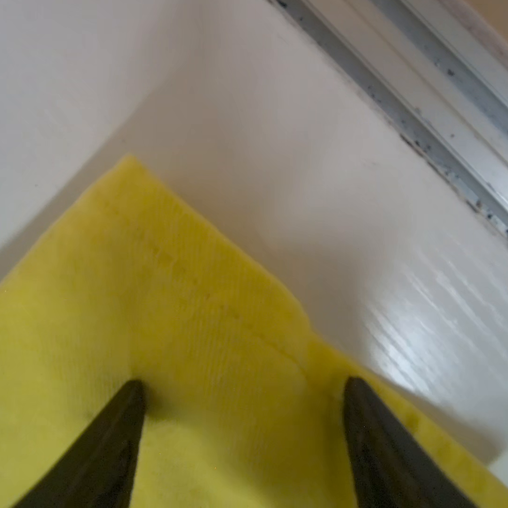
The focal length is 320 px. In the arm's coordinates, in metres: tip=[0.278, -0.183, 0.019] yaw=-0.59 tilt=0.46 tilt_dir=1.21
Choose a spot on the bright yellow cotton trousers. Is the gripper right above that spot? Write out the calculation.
Bright yellow cotton trousers: at (133, 295)
Where the gripper would land: (238, 401)
Error right in the picture ≈ -0.034 m
Error up in the picture ≈ 0.028 m
Picture right, in the arm's axes = (cos(yaw), sin(yaw)) = (cos(-0.59), sin(-0.59)) = (0.831, -0.556)
Picture up, in the arm's axes = (-sin(yaw), cos(yaw)) = (0.556, 0.831)
Move = error right × picture right + error up × picture up = -0.034 × (0.831, -0.556) + 0.028 × (0.556, 0.831) = (-0.013, 0.042) m
Target = tip + move = (0.278, -0.183) + (-0.013, 0.042) = (0.265, -0.141) m
Distance to move = √((-0.013)² + 0.042²) = 0.044 m
Lined up (within 0.02 m)? 0.044 ≥ 0.02, so no
